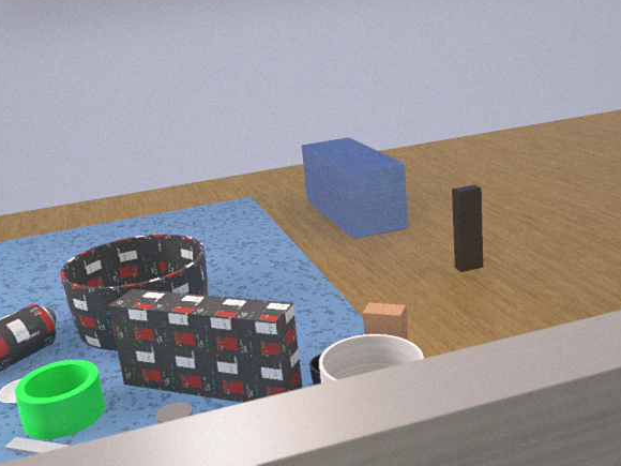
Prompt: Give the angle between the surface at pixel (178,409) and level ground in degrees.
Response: 0

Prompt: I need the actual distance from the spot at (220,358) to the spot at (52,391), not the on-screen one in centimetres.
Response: 22.8

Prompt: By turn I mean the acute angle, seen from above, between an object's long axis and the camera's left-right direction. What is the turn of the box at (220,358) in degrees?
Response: 21

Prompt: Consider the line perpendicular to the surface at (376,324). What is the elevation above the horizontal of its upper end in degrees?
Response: 0

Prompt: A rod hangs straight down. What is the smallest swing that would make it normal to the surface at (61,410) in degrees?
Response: 90

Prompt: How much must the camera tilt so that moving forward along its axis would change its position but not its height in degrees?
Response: 19

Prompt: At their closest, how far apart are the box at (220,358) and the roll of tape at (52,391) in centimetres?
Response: 3.5

